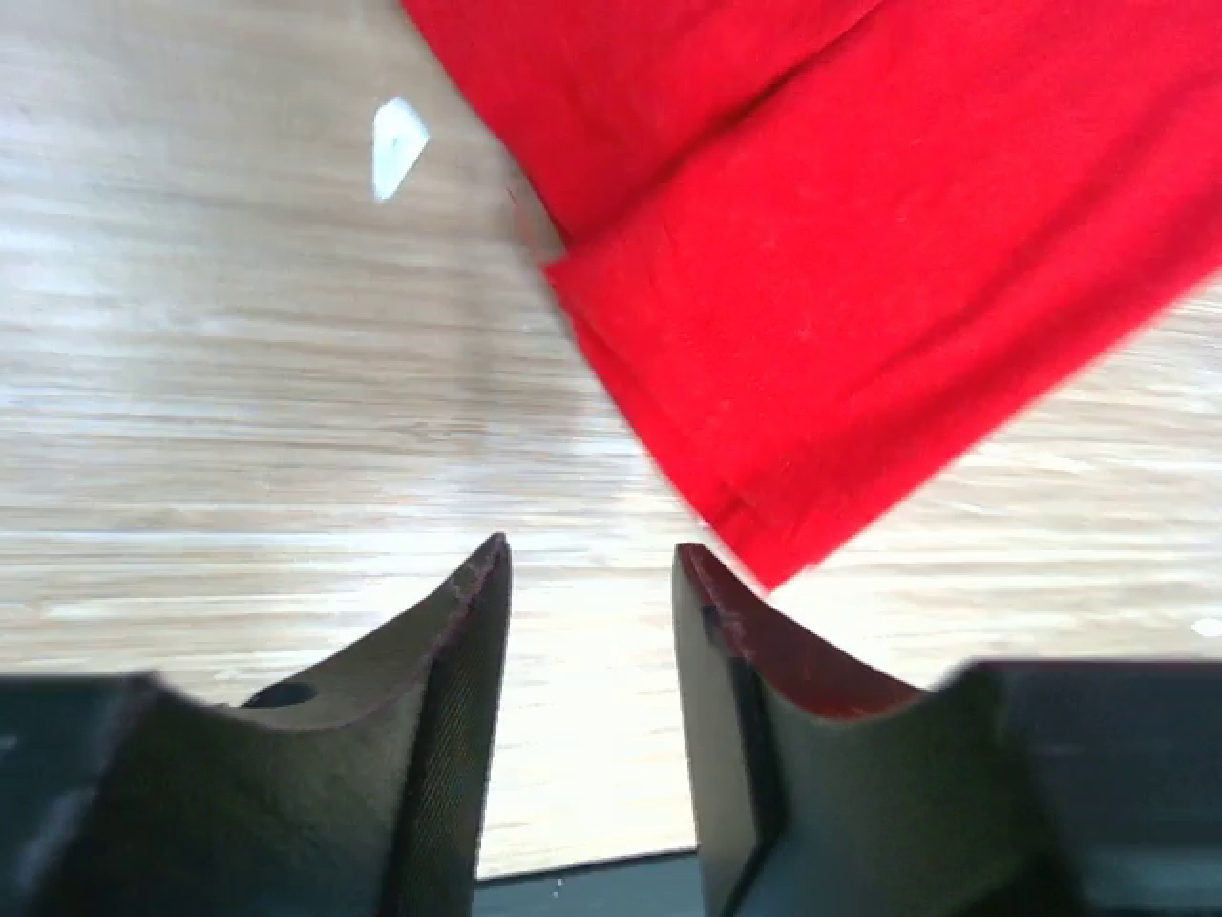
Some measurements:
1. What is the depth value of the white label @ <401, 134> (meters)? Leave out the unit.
0.135
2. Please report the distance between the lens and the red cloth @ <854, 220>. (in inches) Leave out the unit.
6.6
